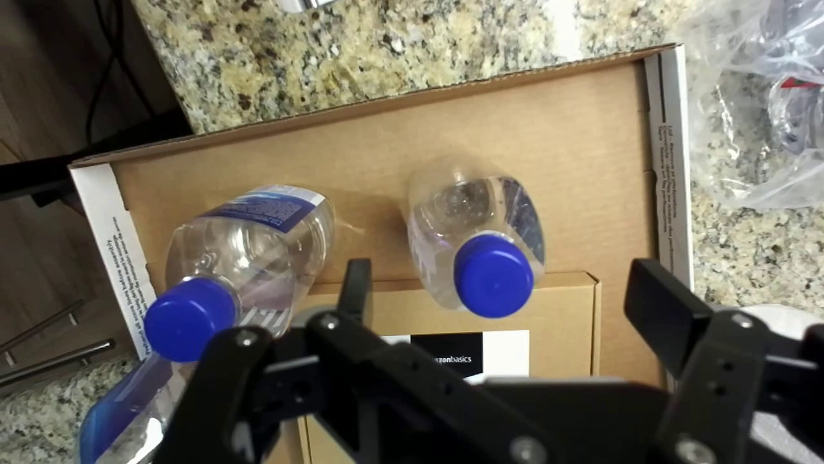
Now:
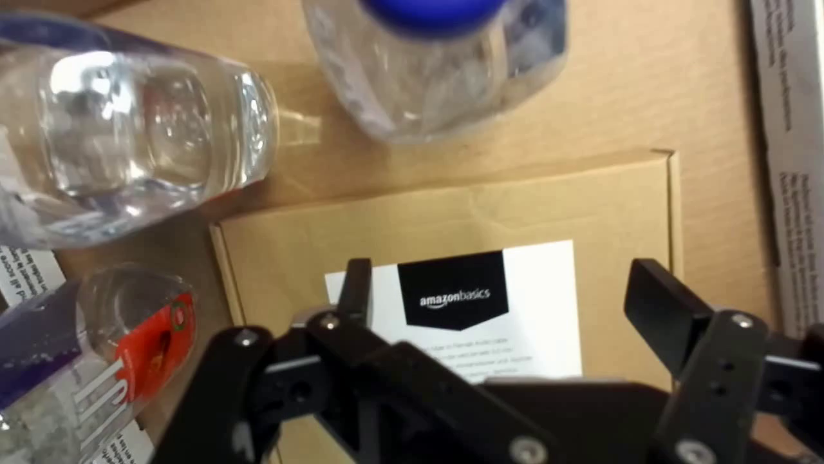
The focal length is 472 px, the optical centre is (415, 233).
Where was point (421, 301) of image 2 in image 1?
hidden
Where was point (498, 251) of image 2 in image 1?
[479, 333]
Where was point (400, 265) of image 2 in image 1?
[412, 336]
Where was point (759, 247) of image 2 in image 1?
hidden
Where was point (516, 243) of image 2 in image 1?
[492, 328]
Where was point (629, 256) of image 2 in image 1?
[565, 343]
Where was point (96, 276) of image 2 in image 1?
hidden
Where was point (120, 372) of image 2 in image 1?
hidden
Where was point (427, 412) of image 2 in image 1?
on the gripper
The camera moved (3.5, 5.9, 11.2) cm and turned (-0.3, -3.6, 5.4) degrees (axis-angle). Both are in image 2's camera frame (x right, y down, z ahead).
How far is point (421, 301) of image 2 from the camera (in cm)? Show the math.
In image 1: hidden, so can't triangulate
Depth by eye ≈ 25.1 cm
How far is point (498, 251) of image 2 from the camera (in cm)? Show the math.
In image 1: (479, 333)
Lens distortion: small
Without the rotation = (479, 333) rotated by (0.3, 3.6, -5.4) degrees = (519, 324)
Disparity in y = 324 - 251 = 73 px
Pixels from centre = 324 - 233 = 91 px
Depth = (focal length × move down - pixels from centre × move ahead) / disparity = (472 × 5.9 - 91 × 11.2) / 73 = (2784.8 - 1019.2) / 73 = 1765.6 / 73 = 24.2 cm
